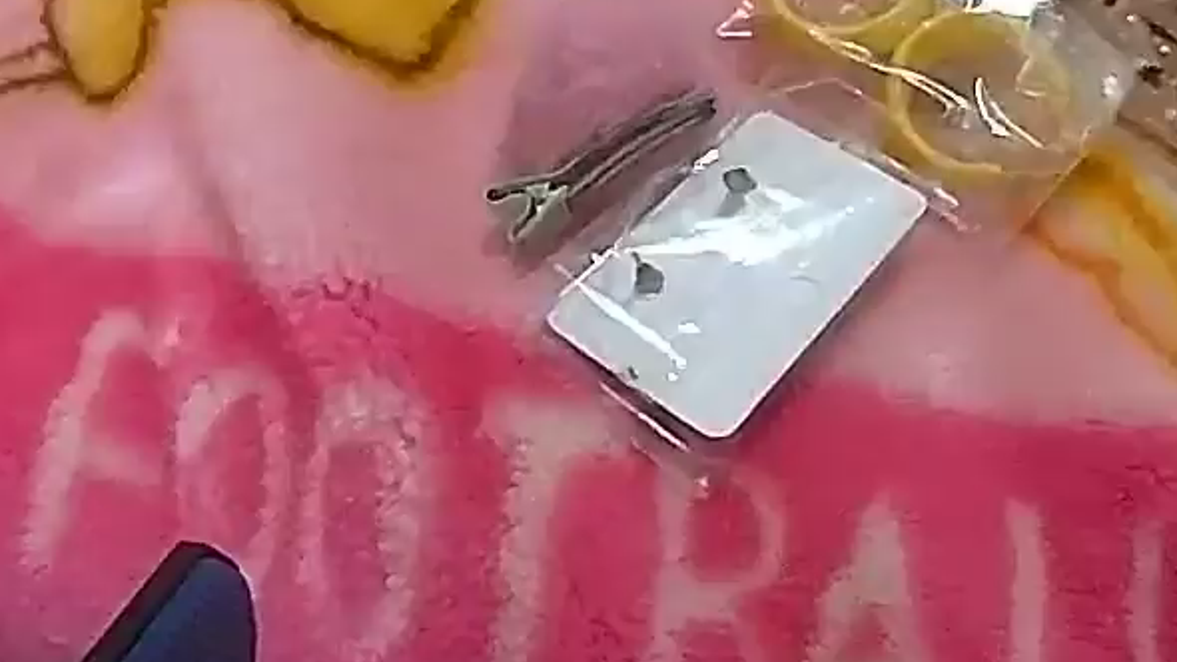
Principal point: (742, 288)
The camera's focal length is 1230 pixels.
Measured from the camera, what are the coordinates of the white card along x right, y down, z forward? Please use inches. (-0.3, 0.6, 8.4)
